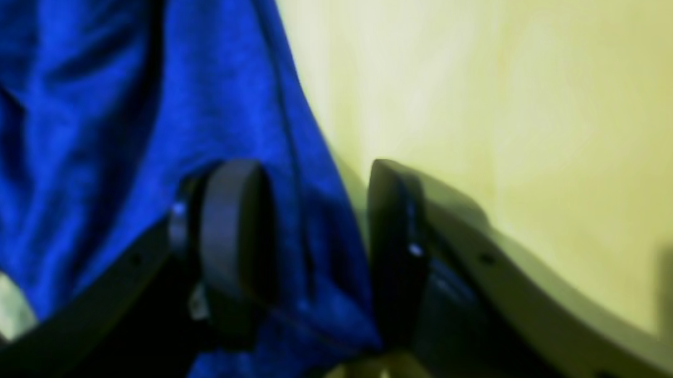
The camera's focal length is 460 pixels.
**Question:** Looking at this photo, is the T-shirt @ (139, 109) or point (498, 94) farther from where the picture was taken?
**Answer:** the T-shirt @ (139, 109)

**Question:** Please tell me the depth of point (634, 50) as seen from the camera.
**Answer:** roughly 87 mm

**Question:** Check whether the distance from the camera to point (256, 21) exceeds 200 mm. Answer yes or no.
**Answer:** no

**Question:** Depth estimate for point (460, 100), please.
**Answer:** roughly 110 mm

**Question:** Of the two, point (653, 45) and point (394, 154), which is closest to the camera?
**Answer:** point (653, 45)

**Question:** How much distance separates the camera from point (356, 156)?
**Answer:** roughly 128 mm

